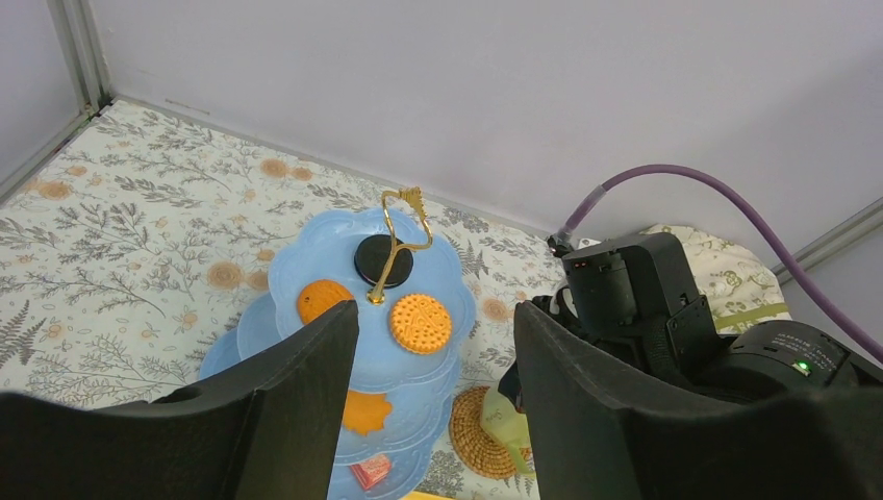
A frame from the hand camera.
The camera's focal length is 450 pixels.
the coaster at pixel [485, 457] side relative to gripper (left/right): right
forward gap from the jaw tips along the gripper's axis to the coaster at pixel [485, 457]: 2.6 inches
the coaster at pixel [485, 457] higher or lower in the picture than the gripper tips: lower
